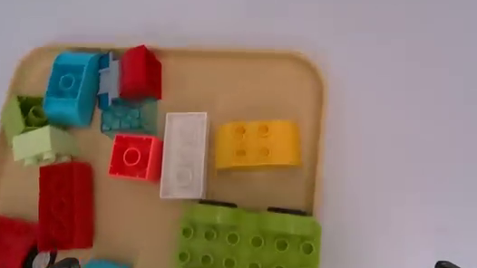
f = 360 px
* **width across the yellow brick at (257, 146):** 3.3 cm
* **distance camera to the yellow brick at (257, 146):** 24.4 cm
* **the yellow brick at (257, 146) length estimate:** 6.1 cm
